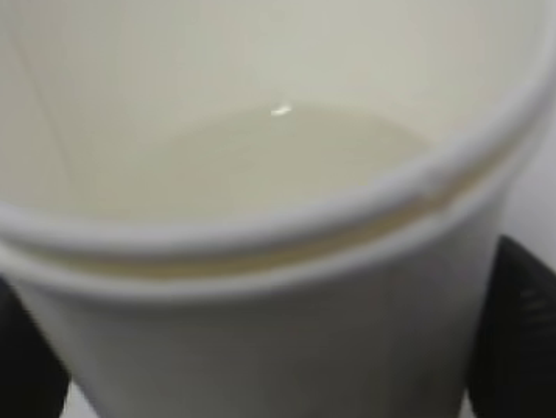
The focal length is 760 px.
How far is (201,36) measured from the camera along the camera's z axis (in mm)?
117

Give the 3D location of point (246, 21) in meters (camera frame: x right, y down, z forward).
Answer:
(-0.005, -0.029, 0.116)

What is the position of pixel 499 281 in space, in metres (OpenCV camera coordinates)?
(0.030, 0.010, 0.106)

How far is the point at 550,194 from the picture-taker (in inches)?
7.03

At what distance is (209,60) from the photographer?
0.391 ft

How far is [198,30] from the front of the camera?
11.6cm

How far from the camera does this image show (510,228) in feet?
0.565

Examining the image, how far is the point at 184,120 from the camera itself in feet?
0.405

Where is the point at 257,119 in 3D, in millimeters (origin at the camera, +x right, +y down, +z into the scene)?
(-3, -15, 125)

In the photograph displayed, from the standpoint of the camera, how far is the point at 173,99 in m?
0.121

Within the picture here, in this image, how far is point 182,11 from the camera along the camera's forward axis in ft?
0.374

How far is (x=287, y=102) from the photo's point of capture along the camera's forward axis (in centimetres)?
12.3
